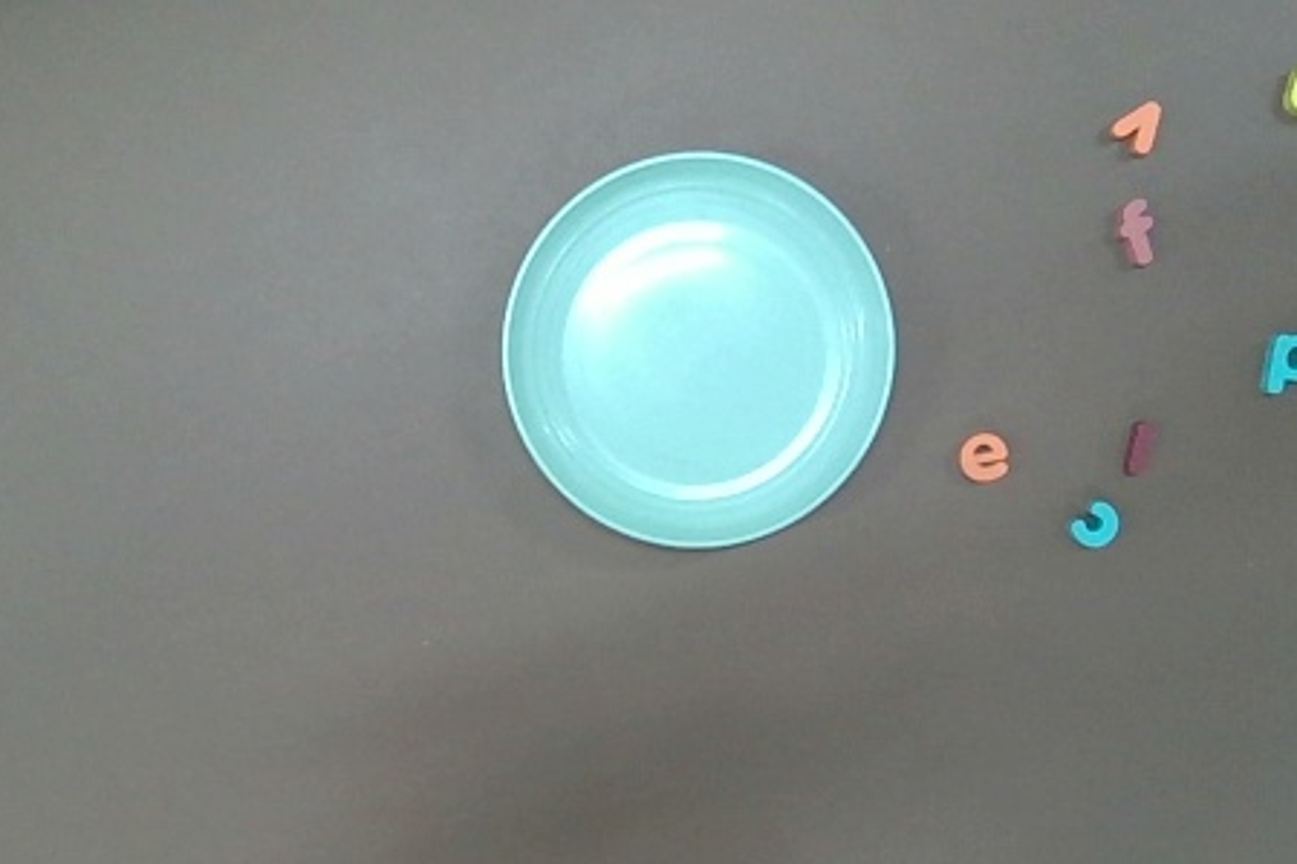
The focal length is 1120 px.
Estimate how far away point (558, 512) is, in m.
0.60
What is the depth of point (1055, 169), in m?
0.57
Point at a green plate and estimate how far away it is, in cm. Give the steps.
Position in the image: (703, 345)
Endpoints: (699, 154), (699, 547)
Size in the image = 547 - 154 = 393 px
Physical size ≈ 19.8 cm
Depth = focal length · physical size / size in the image = 1120 · 19.8 / 393 = 56.4 cm
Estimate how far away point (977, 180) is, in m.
0.58
